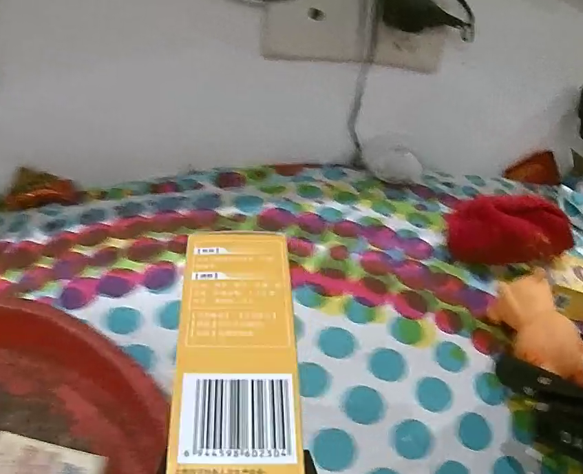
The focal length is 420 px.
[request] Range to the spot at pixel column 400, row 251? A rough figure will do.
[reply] roughly 33 cm
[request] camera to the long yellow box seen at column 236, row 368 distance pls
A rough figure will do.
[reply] roughly 9 cm
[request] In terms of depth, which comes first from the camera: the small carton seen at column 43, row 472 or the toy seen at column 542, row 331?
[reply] the small carton
